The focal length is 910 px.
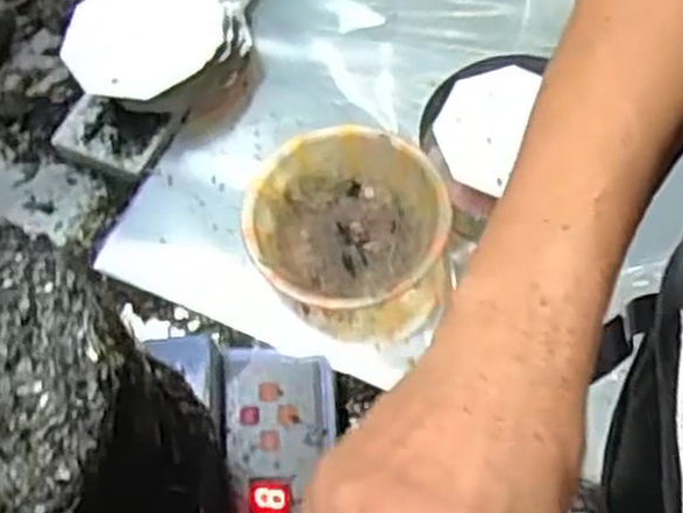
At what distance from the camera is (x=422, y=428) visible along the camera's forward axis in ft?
0.964

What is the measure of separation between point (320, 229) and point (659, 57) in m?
0.551

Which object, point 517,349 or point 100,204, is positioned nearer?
point 517,349

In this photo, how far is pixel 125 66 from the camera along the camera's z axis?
870 millimetres

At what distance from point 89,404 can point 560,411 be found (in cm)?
20.1

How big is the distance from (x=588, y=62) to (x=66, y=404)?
0.257 meters

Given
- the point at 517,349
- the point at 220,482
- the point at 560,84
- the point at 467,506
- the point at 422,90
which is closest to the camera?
the point at 467,506

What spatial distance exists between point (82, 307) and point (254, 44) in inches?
23.61

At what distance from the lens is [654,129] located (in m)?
0.334

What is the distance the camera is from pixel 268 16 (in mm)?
984

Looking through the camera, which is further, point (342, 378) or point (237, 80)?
point (237, 80)

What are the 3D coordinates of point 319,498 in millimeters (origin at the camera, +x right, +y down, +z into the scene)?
(-7, 79, 302)

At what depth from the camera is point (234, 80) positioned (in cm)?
92.7

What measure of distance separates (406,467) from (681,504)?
5.30 inches

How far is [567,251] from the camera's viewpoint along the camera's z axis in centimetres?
31.1

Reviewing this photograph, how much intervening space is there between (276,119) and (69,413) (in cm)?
59.5

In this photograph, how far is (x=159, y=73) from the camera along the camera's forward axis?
2.820ft

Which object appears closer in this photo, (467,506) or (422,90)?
(467,506)

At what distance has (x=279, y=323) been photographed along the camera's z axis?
0.839 meters

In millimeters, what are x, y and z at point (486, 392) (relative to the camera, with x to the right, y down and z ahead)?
(47, 44, 297)

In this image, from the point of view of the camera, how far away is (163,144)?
0.924m

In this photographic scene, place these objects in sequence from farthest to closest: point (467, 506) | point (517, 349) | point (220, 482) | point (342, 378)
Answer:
point (342, 378)
point (220, 482)
point (517, 349)
point (467, 506)

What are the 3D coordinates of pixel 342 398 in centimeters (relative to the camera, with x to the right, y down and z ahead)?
(0.1, 12.6, 81.6)
